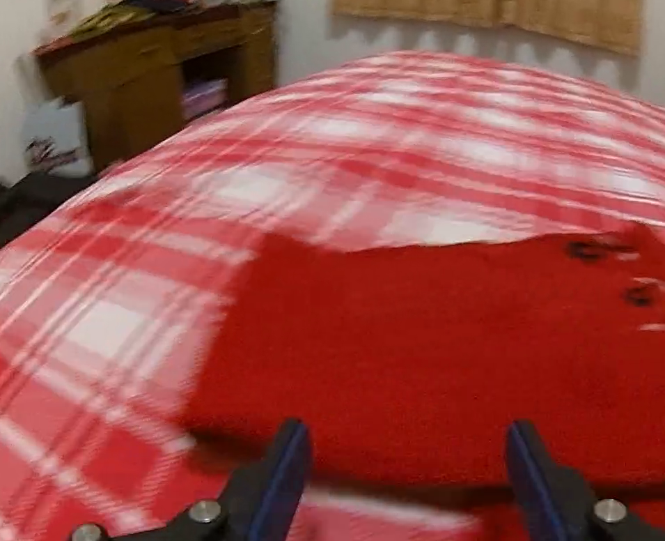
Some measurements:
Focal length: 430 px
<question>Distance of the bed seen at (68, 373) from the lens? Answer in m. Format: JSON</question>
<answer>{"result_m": 0.19}</answer>
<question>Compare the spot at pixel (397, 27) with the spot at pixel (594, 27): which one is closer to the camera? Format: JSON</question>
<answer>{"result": "spot at pixel (594, 27)"}</answer>
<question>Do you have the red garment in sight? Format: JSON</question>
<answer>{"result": true}</answer>
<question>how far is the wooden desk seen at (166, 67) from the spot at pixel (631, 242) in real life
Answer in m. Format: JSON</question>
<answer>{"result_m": 1.65}</answer>
